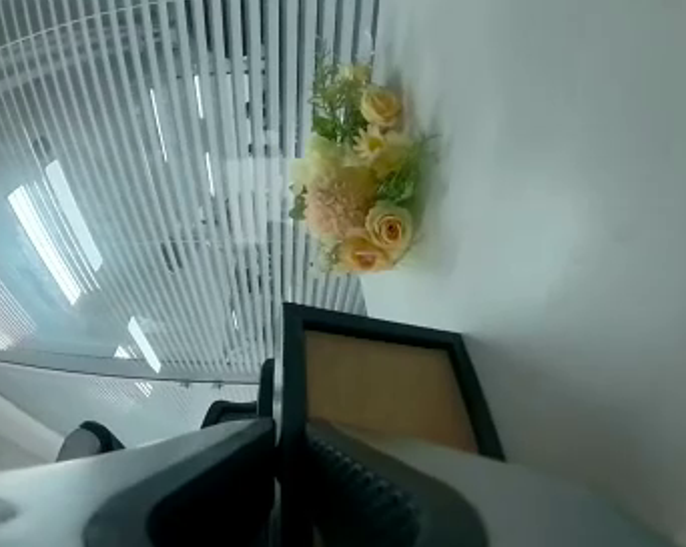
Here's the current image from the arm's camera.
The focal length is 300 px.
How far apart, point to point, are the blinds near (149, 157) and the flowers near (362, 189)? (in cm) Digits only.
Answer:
36.6
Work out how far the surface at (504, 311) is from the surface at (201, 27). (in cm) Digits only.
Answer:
44.1
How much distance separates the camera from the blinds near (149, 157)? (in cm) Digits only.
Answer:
40.0
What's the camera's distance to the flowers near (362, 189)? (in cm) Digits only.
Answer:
26.5
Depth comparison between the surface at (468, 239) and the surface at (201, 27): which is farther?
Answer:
surface at (201, 27)
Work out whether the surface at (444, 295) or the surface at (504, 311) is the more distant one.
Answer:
surface at (444, 295)
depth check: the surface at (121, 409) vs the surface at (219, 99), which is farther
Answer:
surface at (121, 409)
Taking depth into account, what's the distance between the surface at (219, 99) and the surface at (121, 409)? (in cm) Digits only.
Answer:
136.5
